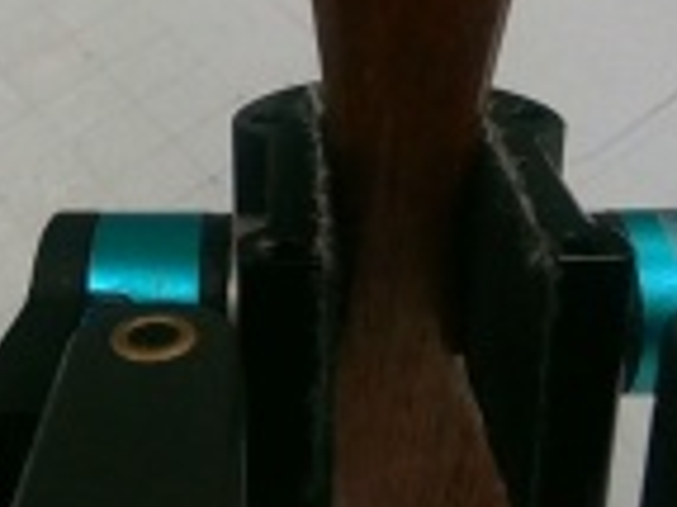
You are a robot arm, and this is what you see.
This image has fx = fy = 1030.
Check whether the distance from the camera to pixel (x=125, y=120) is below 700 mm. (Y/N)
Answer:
Y
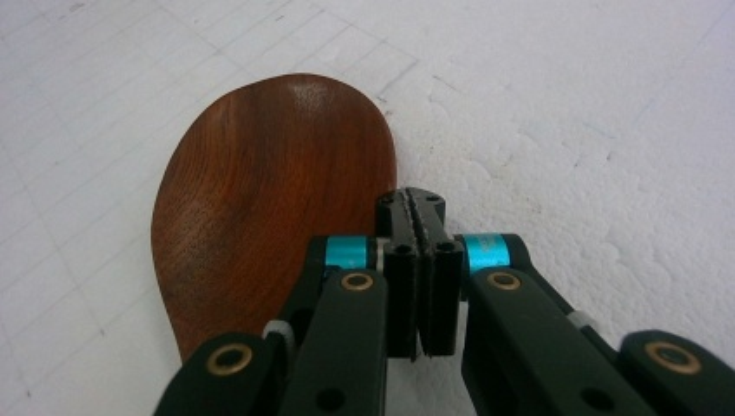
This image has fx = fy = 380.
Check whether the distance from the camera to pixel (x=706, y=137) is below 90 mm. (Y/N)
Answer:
N
